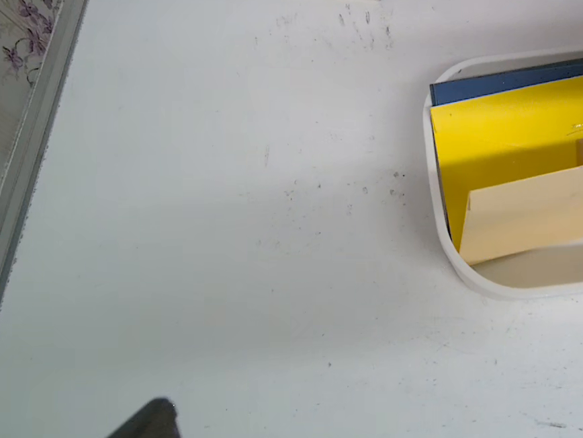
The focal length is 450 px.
Range to the spot at (377,120)?
Answer:
Roughly 371mm.
Quick one: the spot at (253,309) or the spot at (242,1), which is farther out from the camera?
Answer:
The spot at (242,1) is deeper.
How far apart, point to point, are the spot at (307,354) and the spot at (466,297)?
Answer:
It comes to 115mm.
How far does the camera sit from the spot at (486,161)?
Answer:
Approximately 279mm.
The spot at (466,297) and the spot at (124,366): which of them is farther from the lens?
Answer:
The spot at (124,366) sits farther back.
Report the depth value at the spot at (307,354).
Answer:
It's roughly 326mm from the lens.
